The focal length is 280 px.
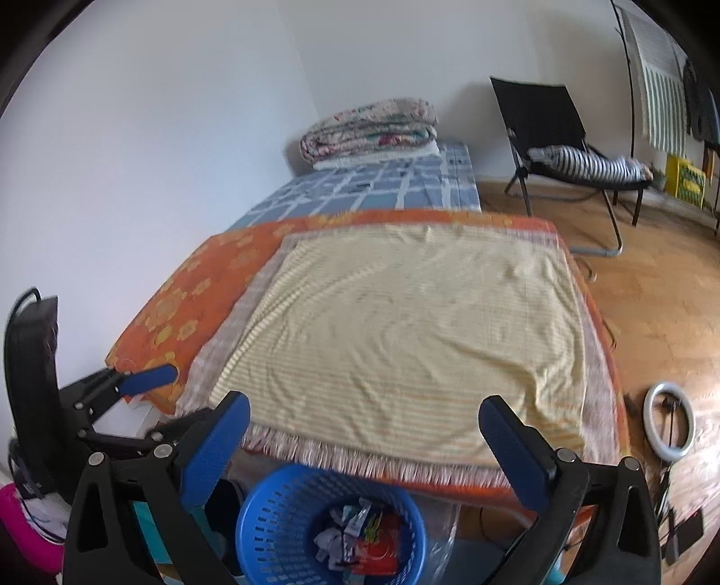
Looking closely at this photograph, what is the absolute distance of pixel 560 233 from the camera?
3.453 feet

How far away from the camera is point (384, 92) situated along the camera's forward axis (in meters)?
1.419

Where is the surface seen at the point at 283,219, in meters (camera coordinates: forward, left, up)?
(0.937, 0.286, 0.340)

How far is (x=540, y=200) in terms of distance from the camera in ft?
4.341

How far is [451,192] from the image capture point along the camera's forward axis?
0.805m

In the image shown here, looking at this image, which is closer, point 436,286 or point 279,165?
point 436,286

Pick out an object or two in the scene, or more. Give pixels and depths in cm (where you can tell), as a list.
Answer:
- wrappers [356,531]: 38.4 cm
- wooden floor [653,315]
- yellow striped blanket [405,338]: 38.5 cm
- basket [288,522]: 36.6 cm

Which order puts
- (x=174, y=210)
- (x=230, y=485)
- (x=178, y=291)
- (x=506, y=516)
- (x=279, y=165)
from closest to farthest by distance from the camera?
(x=506, y=516)
(x=230, y=485)
(x=178, y=291)
(x=174, y=210)
(x=279, y=165)

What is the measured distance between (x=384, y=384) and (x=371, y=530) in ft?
1.016

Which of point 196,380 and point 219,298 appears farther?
point 219,298

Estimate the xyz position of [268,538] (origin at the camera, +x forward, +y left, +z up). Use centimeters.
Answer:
(31.1, 14.8, -35.6)

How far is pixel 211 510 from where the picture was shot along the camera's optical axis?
1.525ft

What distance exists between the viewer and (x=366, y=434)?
0.972ft

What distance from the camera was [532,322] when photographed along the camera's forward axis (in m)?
0.358

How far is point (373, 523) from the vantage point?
0.407 meters

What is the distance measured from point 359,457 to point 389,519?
0.279m

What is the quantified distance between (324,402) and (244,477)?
44.4cm

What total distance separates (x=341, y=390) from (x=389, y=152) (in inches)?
51.76
